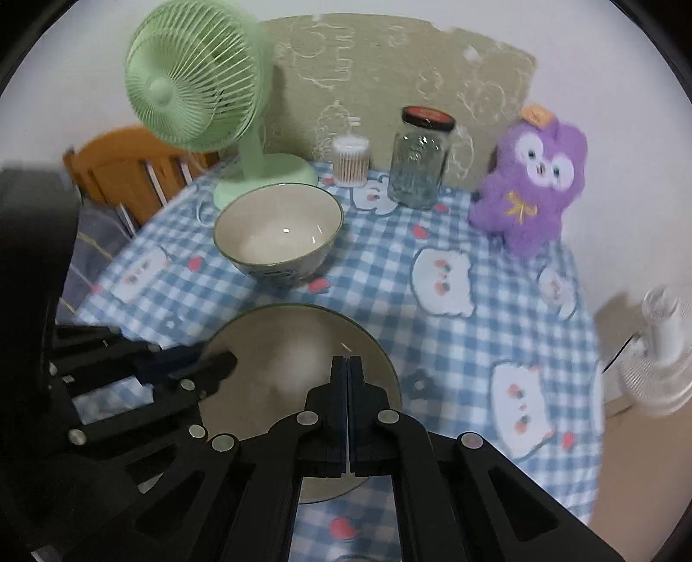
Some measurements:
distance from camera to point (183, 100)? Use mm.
Looks like 175mm.

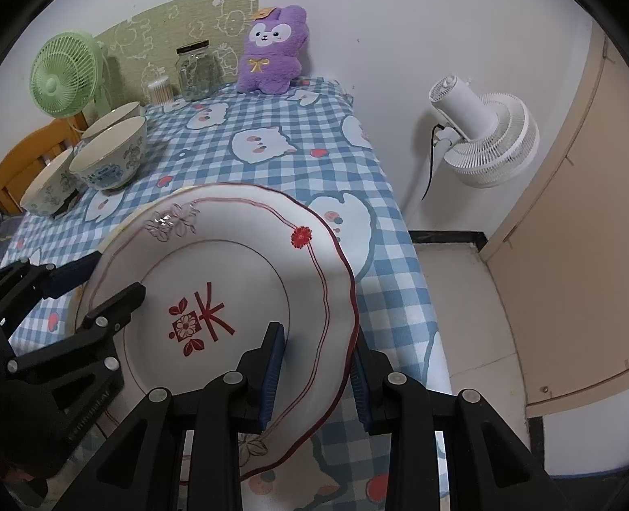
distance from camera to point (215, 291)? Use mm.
Looks like 145mm.

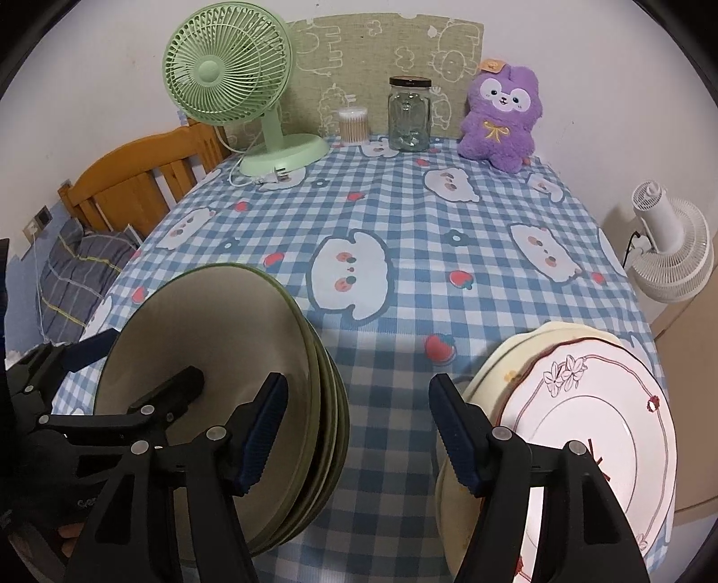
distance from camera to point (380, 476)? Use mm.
Looks like 150mm.

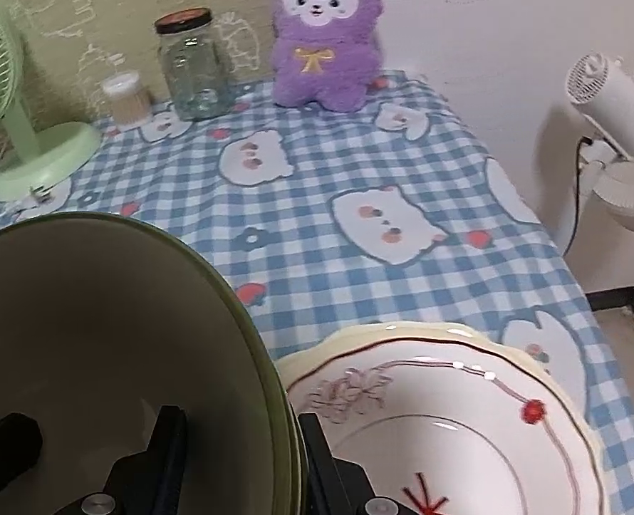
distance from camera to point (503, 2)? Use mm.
Looks like 555mm.

